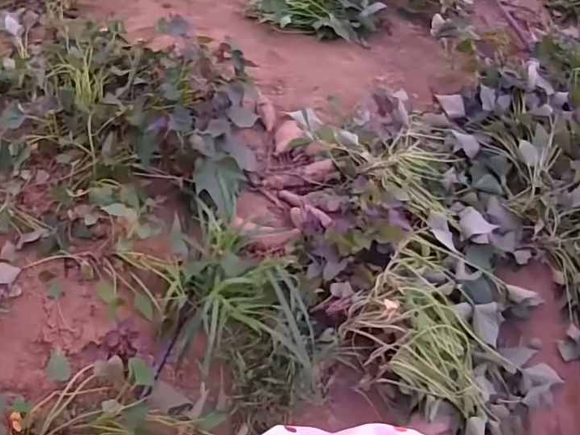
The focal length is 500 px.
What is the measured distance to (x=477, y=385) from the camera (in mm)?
878

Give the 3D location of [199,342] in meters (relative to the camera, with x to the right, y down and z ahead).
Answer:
(-0.149, 0.209, 0.806)

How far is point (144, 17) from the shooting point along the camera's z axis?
53.89 inches

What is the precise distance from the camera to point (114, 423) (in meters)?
0.662

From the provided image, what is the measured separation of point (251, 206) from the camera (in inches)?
42.91

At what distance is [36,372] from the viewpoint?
74.6 centimetres

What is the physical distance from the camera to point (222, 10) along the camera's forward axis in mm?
1525

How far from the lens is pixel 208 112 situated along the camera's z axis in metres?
0.962

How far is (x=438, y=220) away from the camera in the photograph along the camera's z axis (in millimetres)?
1082

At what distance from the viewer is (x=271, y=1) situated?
147.7 cm
